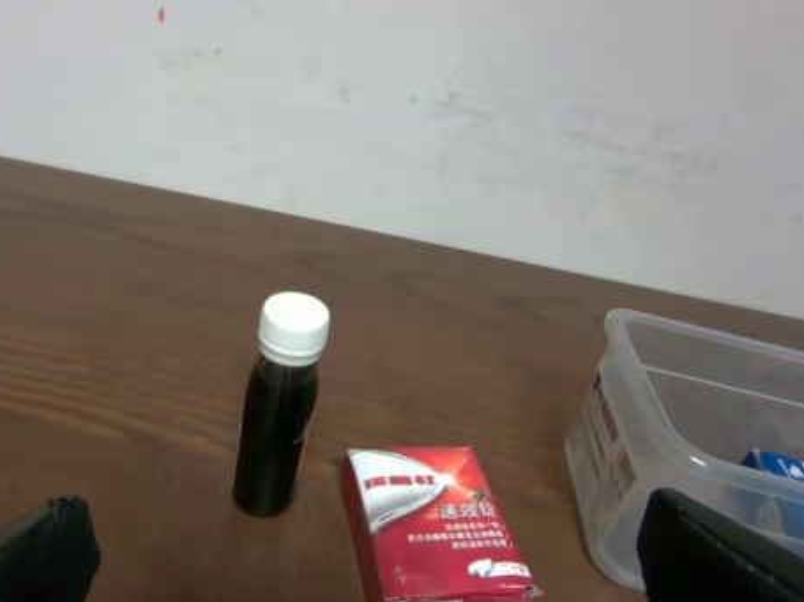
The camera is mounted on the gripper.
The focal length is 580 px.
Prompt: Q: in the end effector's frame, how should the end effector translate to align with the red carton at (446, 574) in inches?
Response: right by 1.5 in, then down by 5.1 in

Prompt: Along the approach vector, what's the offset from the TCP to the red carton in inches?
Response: 3.8 in

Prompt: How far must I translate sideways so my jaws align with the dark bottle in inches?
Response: left by 1.3 in

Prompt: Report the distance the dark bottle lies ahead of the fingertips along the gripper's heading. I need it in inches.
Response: 5.5 in

